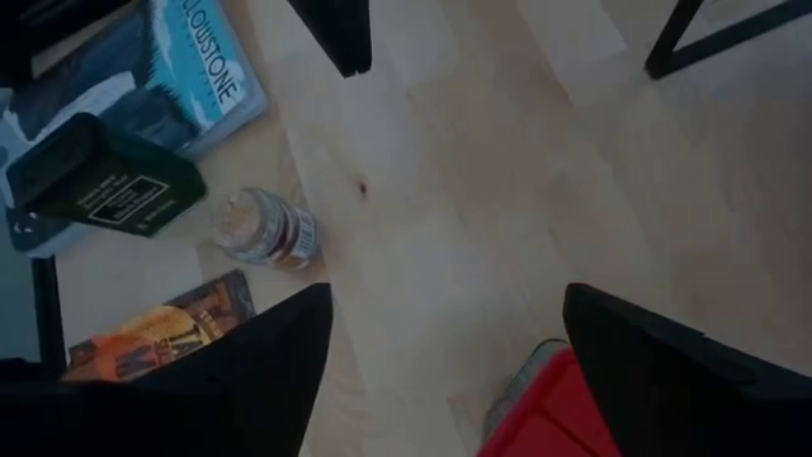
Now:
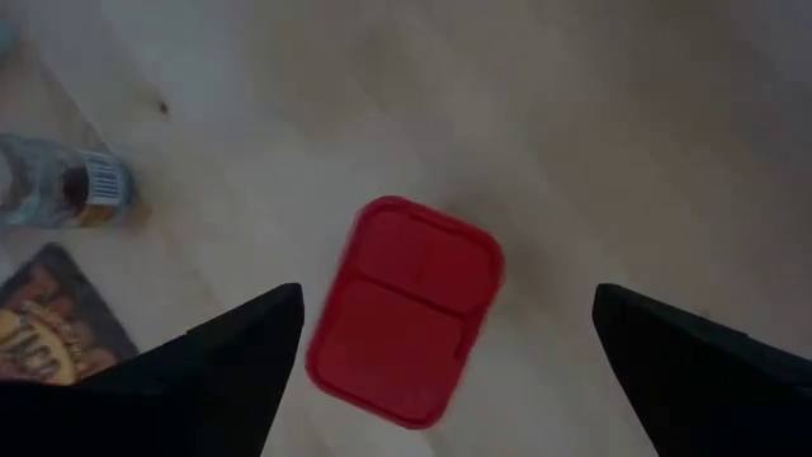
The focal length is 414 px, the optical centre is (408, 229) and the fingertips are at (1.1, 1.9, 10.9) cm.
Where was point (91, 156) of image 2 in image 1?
[302, 215]
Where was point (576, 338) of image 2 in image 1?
out of view
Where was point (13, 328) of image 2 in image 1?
[186, 330]
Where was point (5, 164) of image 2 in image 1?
[257, 213]
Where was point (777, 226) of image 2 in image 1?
out of view
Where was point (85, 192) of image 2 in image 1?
[292, 245]
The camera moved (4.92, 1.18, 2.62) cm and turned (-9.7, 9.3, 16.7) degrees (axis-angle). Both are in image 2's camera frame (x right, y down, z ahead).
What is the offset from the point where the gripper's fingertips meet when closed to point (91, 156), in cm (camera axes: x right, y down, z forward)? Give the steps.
Same point in image 1: (302, 215)
Lens distortion: small
Corrected for the turn = (302, 215) rotated by (9.7, -9.3, -16.7) degrees = (215, 186)
Disparity in x = 215 − 91 = 124 px
Pixels from centre = 215 − 408 = -193 px
Depth = (focal length × move right − pixels from centre × move ahead) / disparity = (414 × 4.92 − (-193) × 2.62) / 124 = (2036.88 − (-505.66)) / 124 = 2542.54 / 124 = 20.5 cm
Right of the camera ≈ -15.9 cm
Down from the camera ≈ -3.7 cm
From the fingertips = (right, down, depth) − fingertips = (-15.9, -3.7, 20.5) − (1.1, 1.9, 10.9) = (-17.0, -5.6, 9.6) cm
If I closed now, would that point be between the fingertips? no
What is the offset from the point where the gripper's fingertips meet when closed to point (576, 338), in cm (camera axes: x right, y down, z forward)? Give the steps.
Same point in image 1: out of view, so can't triangulate
Depth ≈ 20.0 cm
Right of the camera = (x − centre x) × depth / focal length = (576 − 408) × 20.0 / 414 = 8.1 cm
Down from the camera = (y − centre y) × depth / focal length = (338 − 229) × 20.0 / 414 = 5.3 cm
From the fingertips = (right, down, depth) − fingertips = (8.1, 5.3, 20.0) − (1.1, 1.9, 10.9) = (7.0, 3.4, 9.1) cm
If I closed now, would that point be between the fingertips? no
